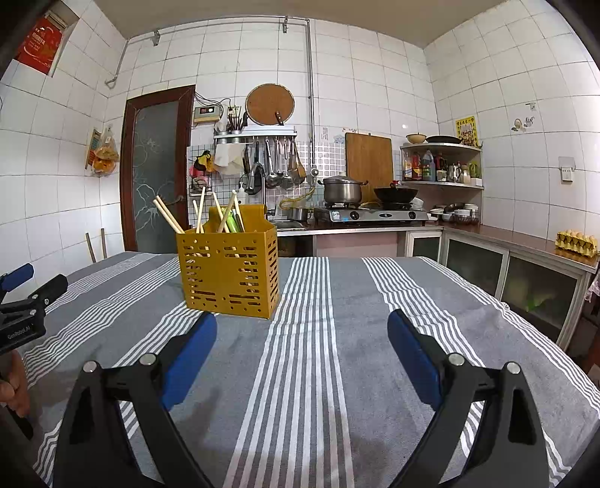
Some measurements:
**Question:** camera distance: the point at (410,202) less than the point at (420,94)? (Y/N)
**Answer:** Y.

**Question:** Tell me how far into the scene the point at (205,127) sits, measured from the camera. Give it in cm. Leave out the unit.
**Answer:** 145

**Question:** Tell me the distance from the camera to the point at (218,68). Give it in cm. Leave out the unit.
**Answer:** 136

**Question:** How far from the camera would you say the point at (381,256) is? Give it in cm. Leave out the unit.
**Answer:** 135

